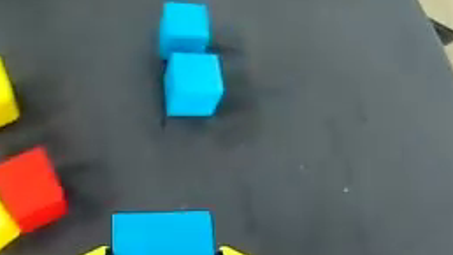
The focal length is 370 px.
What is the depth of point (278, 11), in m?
0.31
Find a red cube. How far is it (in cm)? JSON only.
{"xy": [28, 187], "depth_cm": 17.0}
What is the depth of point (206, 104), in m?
0.23
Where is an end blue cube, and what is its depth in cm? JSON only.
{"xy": [185, 25], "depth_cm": 24.4}
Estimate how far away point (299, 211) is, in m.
0.22
